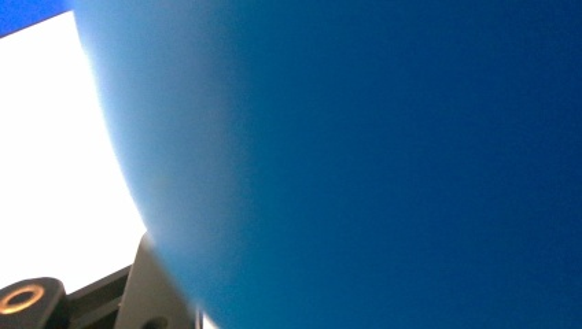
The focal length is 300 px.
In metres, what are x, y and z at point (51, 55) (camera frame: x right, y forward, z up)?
(-0.224, 0.278, 0.102)

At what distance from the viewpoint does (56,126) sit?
0.222m

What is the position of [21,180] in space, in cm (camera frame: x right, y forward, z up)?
(-17.5, 19.2, -1.1)

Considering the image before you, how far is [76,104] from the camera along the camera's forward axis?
23.6cm

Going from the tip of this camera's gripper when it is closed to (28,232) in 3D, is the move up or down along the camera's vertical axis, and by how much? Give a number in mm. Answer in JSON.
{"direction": "down", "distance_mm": 33}

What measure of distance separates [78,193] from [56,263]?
1.76 inches

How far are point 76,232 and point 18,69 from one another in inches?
7.71

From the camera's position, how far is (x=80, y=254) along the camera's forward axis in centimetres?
16.3

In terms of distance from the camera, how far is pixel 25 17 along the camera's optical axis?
0.989ft

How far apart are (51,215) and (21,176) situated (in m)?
0.045

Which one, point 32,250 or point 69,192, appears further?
point 69,192

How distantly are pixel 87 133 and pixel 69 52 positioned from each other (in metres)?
0.120

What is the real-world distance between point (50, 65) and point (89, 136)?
0.113 m

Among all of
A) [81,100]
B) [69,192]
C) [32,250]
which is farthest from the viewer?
[81,100]

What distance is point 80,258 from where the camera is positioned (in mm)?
161

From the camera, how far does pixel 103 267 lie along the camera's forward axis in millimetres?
158

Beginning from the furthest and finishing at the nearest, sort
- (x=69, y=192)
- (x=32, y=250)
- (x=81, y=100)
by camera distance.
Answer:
(x=81, y=100) > (x=69, y=192) > (x=32, y=250)

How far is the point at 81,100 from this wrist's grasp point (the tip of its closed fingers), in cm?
22.6

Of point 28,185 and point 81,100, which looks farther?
point 81,100

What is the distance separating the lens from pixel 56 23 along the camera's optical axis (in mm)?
312

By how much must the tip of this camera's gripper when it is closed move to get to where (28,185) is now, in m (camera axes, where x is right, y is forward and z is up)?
(-0.177, 0.078, -0.007)

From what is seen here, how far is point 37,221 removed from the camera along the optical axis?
175mm

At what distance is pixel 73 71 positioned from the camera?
26.2 cm

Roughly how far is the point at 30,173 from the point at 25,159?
0.016 metres

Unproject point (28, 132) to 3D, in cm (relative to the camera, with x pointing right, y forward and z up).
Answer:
(-19.3, 21.8, 2.3)

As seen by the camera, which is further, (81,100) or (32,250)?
(81,100)
